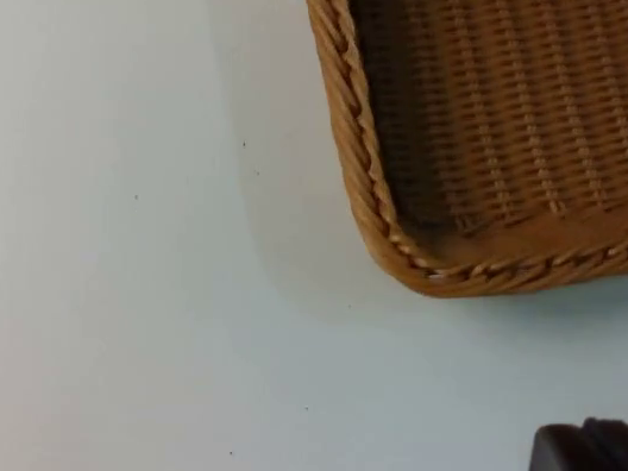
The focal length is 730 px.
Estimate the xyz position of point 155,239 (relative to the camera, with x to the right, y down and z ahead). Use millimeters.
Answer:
(-67, 2, 307)

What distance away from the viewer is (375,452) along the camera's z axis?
302 mm

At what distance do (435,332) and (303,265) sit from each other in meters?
0.07

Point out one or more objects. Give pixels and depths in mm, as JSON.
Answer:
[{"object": "basket", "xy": [370, 179], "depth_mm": 279}]

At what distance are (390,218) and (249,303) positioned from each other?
0.239 feet

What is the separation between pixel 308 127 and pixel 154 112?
0.07 meters

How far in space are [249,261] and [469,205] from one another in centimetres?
10.1

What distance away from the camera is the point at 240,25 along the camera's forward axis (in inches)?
13.57

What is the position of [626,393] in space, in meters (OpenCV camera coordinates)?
(0.140, 0.071, 0.329)

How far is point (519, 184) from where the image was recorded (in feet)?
1.09

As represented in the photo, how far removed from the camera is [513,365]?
324 mm

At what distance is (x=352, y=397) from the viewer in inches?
12.03

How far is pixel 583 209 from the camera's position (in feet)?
1.09

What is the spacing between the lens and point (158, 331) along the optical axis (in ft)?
0.97

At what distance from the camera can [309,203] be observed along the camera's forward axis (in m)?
0.33
